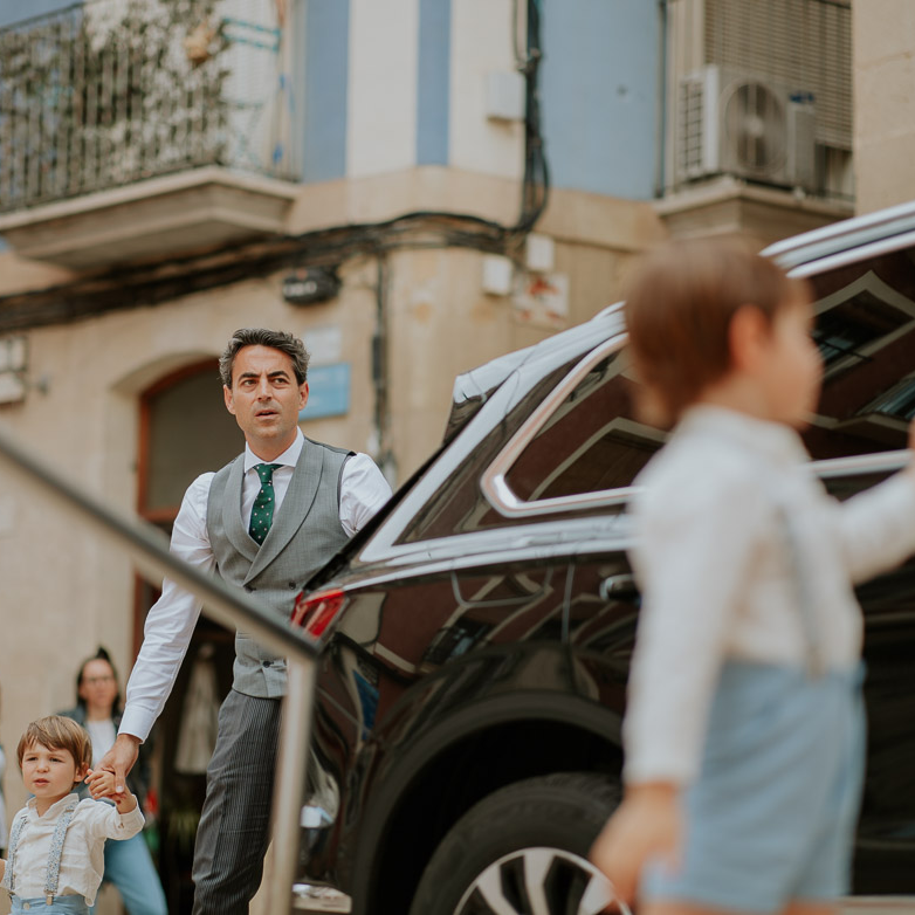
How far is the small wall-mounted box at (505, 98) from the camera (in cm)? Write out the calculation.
Opposite edges: (505, 70), (505, 121)
True size ≈ 32.1 cm
Size in the image = 121 - 70 = 51 px
Focal length ≈ 1820 px
Depth = focal length * true size / size in the image = 1820 * 32.1 / 51 = 1145.5 cm
